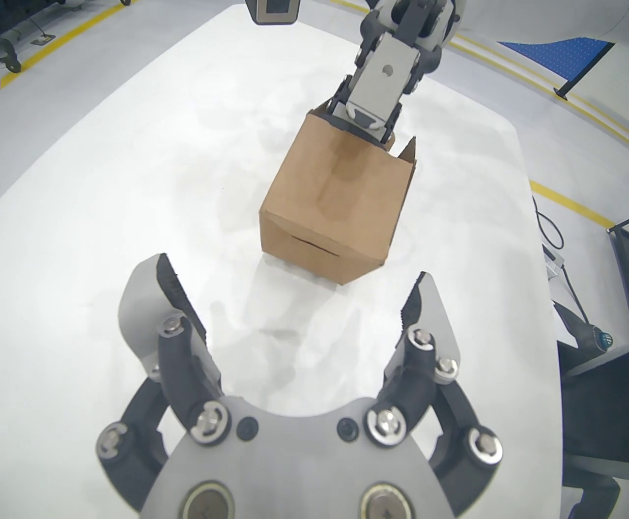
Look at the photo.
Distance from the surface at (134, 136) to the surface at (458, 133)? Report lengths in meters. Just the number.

0.467

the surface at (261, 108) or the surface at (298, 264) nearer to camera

surface at (298, 264)

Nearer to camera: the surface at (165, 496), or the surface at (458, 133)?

surface at (165, 496)

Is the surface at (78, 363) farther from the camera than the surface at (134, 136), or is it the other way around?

surface at (134, 136)

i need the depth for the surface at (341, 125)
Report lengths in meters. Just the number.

0.156

